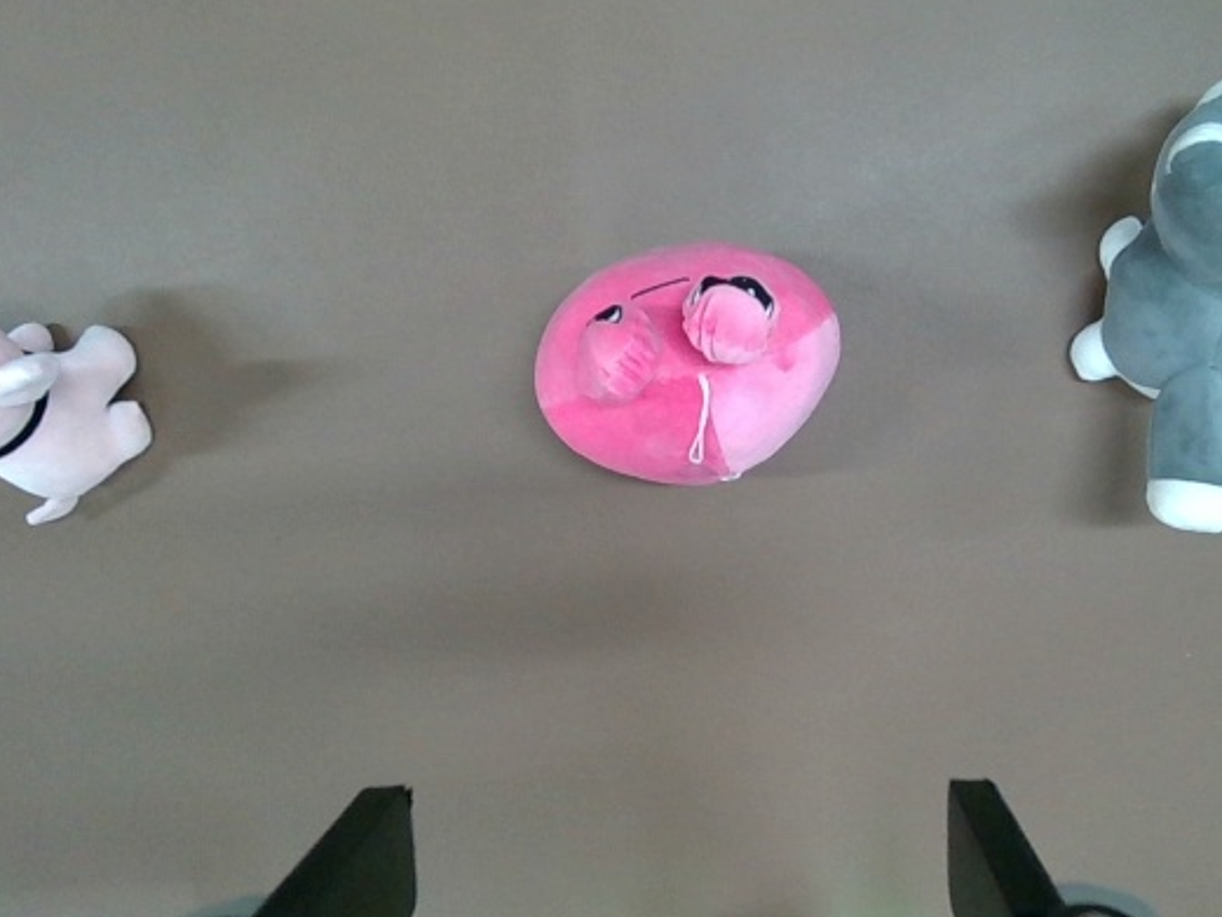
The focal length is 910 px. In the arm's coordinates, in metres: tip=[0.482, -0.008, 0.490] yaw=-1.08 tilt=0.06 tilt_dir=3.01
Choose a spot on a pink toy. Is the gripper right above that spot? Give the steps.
Pink toy: pixel (693, 357)
Where the gripper would land: (740, 461)
Error right in the image: about -0.022 m
Error up in the image: about 0.064 m
Image right, in the arm's axes = (cos(yaw), sin(yaw)) = (cos(-1.08), sin(-1.08)) = (0.471, -0.882)
Image up, in the arm's axes = (-sin(yaw), cos(yaw)) = (0.882, 0.471)
Move = error right * image right + error up * image up = -0.022 * (0.471, -0.882) + 0.064 * (0.882, 0.471) = (0.046, 0.050) m
Target = tip + move = (0.482, -0.008) + (0.046, 0.050) = (0.528, 0.042) m
Length of the move = sqrt(0.046^2 + 0.050^2) = 0.068 m
Lined up (within 0.02 m)? 0.068 >= 0.02, so no
